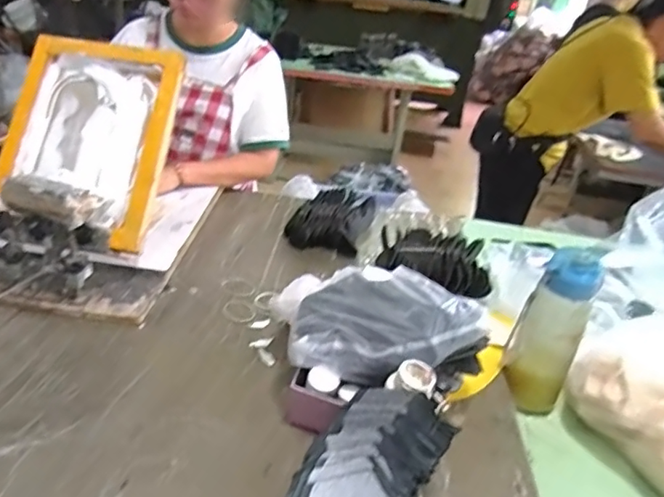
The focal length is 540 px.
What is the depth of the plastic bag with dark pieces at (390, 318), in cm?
67.4
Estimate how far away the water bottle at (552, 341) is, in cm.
73.7
